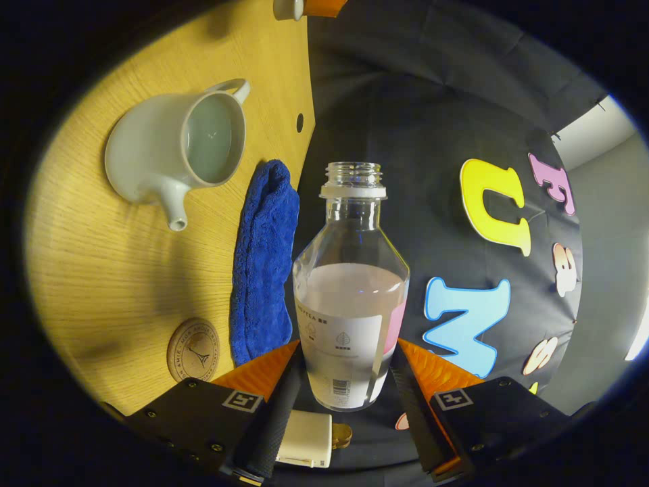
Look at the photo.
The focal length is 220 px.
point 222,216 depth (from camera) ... 10.2 in
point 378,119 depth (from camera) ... 25.0 in
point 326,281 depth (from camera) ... 3.4 in
